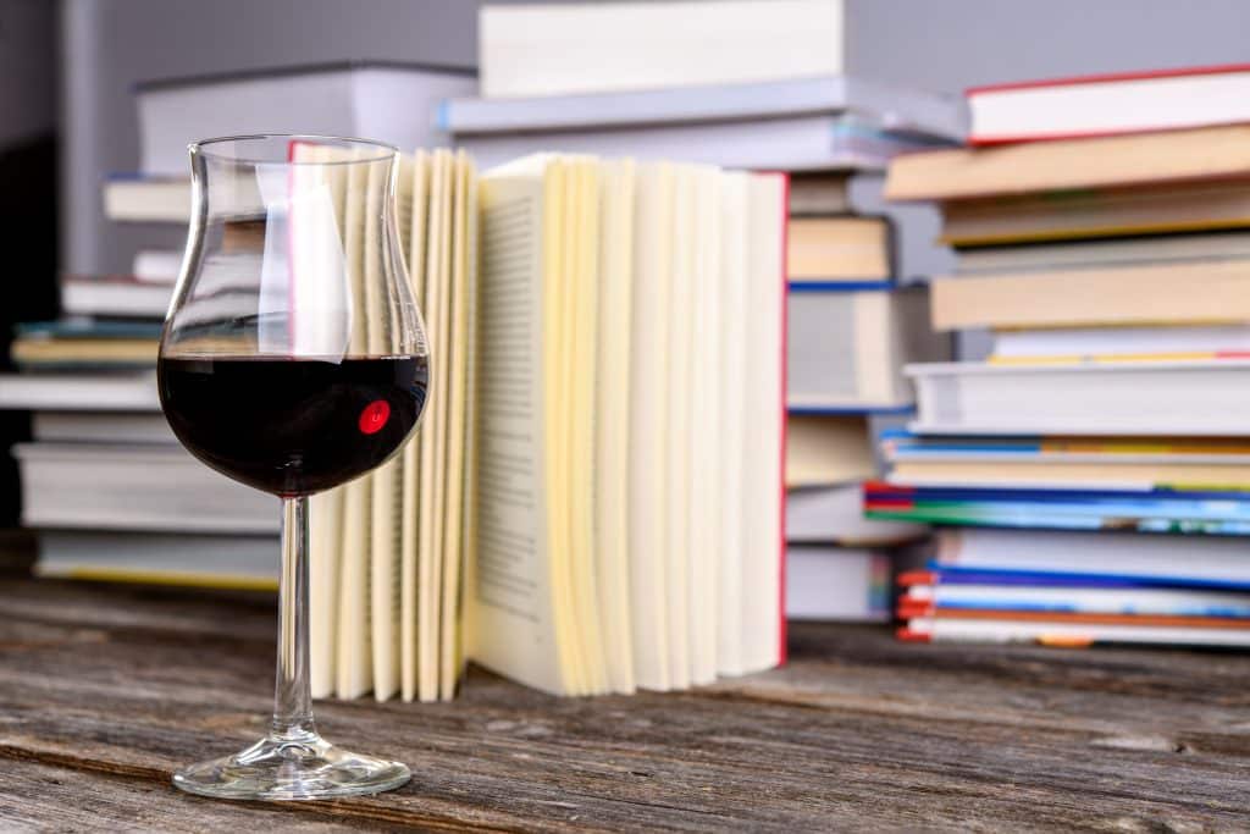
(1) 12 centimetres wide hole, the wine glass at (293, 390) pass or not
Return a boolean.
Solution: True
(2) how big is the fanned page edge at (411, 451) lengthwise
(Unit: cm)
Solution: About 20.6 centimetres.
(3) In the real world, how long is the red book cover at (785, 387)? (Unit: cm)
Solution: About 19.3 centimetres.
(4) How far does the stack of book at (842, 395) lie from the point of view of this shot? (Unit: cm)
Solution: About 102.0 centimetres.
(5) How much does the book page at (324, 517) measure along its longest side? (Unit: cm)
Solution: About 20.7 centimetres.
